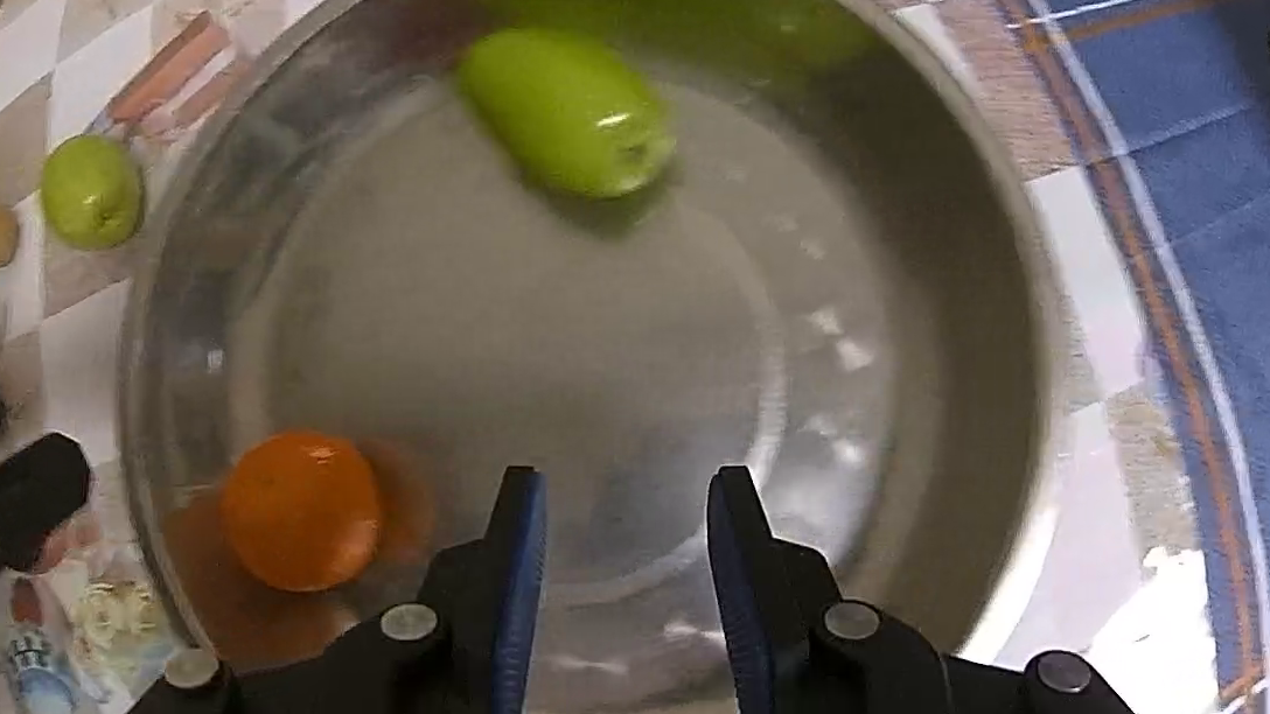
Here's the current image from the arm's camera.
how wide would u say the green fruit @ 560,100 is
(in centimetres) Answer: Just about 3.6cm.
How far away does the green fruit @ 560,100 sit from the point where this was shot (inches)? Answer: The camera is 6.4in from the green fruit @ 560,100.
